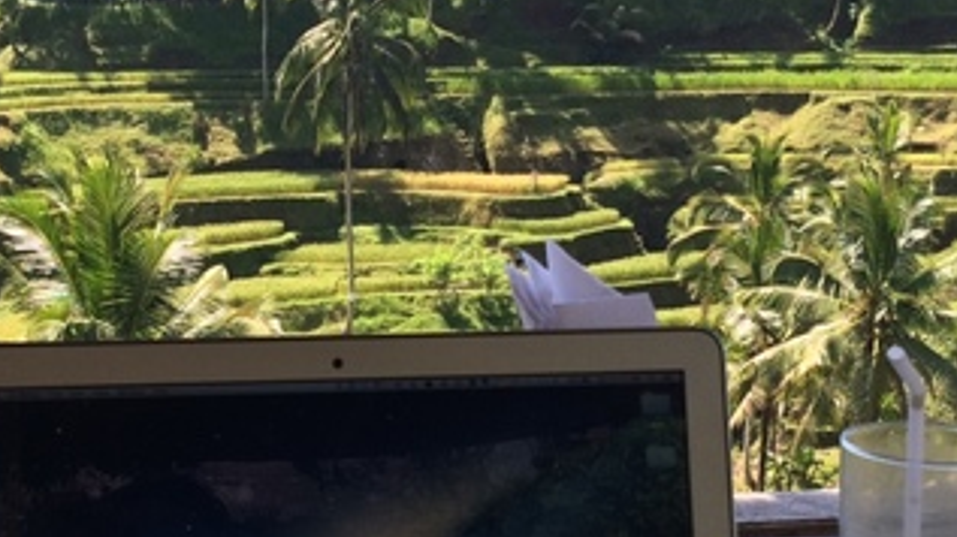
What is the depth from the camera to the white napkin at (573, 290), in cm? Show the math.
Edges: (512, 298), (650, 298)
Physical size across the view ≈ 8.1 cm
Apparent size = 650 − 512 = 138 px
Focal length ≈ 1730 px
Distance from the camera = focal length × physical size / apparent size = 1730 × 8.1 / 138 = 101.5 cm
